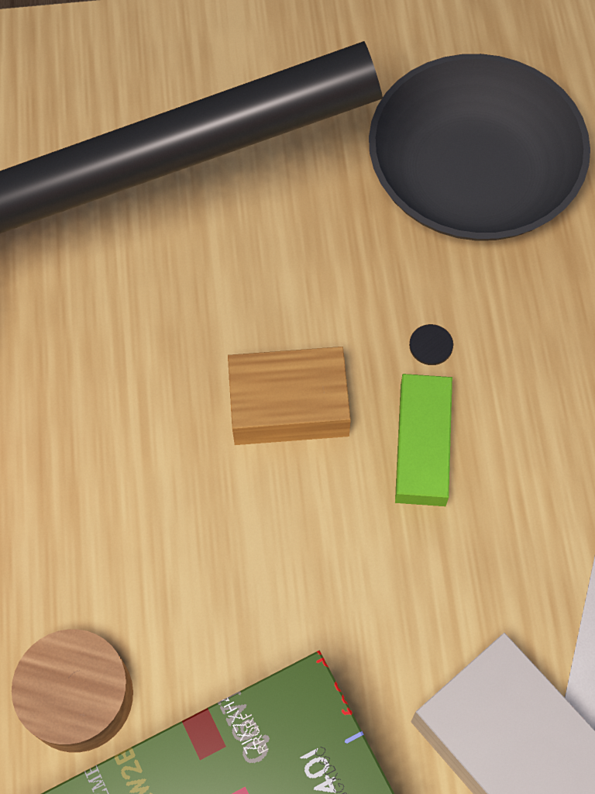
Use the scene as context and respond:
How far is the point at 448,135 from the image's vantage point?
0.579 meters

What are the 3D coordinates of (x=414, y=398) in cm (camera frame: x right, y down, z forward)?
(4.8, 0.0, 51.8)

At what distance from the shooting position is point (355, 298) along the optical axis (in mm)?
550

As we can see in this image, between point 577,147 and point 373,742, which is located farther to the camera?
point 577,147

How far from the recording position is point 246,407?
50.9 cm

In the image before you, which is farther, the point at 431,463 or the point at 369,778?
the point at 431,463

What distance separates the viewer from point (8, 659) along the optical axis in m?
0.489

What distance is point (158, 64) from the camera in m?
0.602

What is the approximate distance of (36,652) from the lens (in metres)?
0.468

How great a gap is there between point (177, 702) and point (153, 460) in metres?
0.100

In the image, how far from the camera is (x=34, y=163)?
0.460 m

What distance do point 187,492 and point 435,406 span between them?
10.8cm

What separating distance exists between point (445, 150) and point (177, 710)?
0.277 metres

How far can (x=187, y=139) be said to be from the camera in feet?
1.487

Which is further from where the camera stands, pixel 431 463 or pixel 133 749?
pixel 431 463

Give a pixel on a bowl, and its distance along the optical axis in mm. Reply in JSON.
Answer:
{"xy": [479, 146], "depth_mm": 577}

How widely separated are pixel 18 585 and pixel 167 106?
237 mm

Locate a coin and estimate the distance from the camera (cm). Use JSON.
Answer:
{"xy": [431, 344], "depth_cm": 53.9}

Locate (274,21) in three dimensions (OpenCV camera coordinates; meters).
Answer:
(-0.011, -0.183, 0.611)
